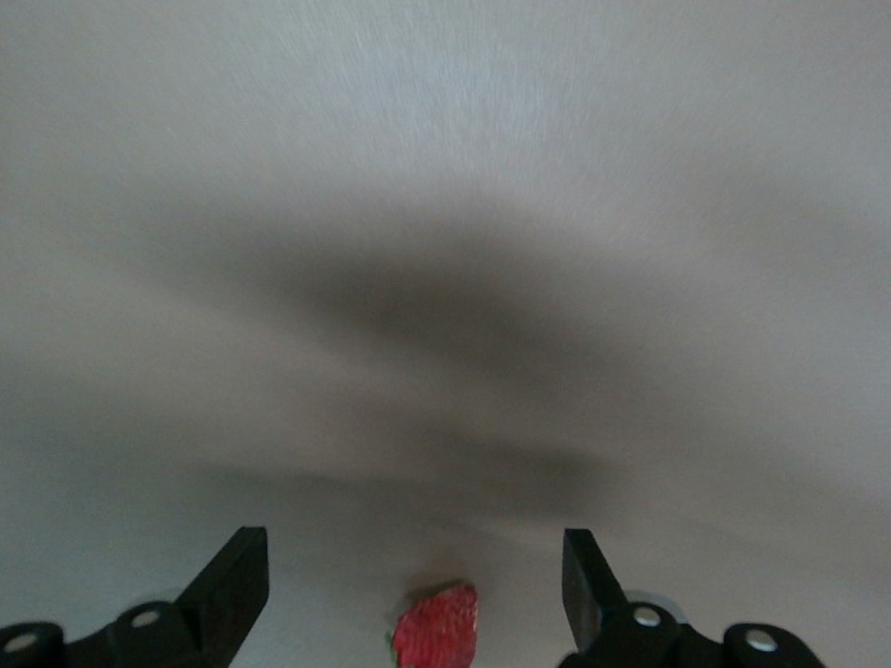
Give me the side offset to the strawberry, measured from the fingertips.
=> Right: 0.5 centimetres
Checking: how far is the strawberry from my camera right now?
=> 19.1 centimetres
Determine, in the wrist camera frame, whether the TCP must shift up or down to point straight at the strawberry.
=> Down
